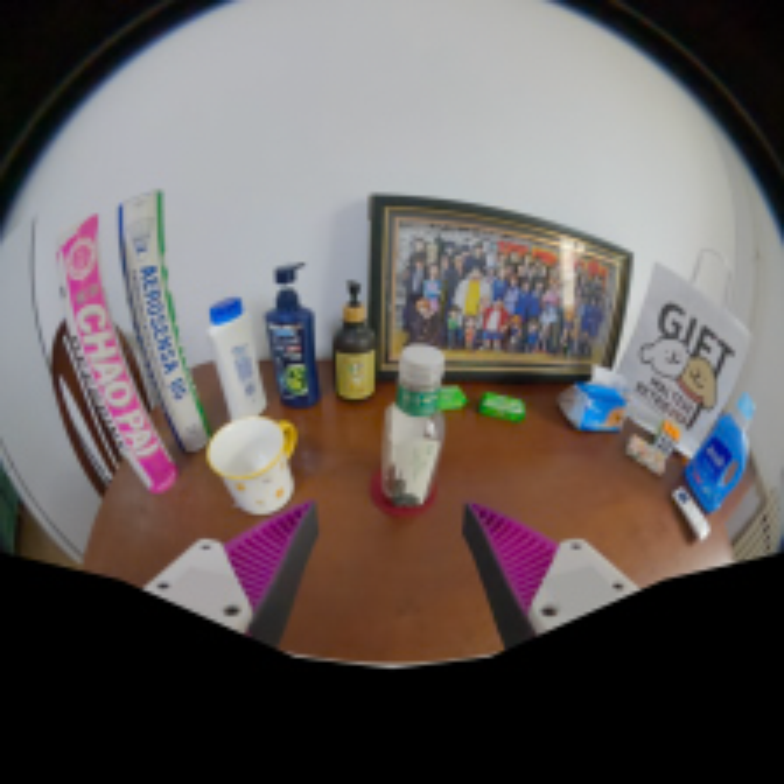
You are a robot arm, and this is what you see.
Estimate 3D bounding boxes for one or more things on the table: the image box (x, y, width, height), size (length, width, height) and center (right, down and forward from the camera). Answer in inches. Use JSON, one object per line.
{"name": "white mug", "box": [206, 416, 92, 98], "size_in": [6.5, 4.0, 3.5], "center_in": [-6.2, 3.1, 14.5]}

